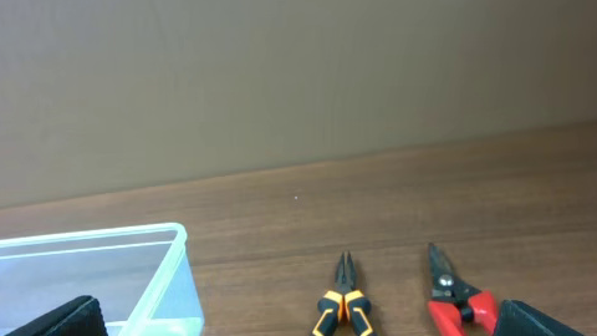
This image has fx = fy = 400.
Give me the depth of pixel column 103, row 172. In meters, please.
About 0.672 m

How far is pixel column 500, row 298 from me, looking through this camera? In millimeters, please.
About 329 mm

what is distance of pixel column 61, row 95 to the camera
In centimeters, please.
About 61.5 cm

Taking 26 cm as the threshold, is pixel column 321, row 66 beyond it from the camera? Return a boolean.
True

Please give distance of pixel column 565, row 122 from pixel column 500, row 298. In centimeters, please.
About 40.0 cm

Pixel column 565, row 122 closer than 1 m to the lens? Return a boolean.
True

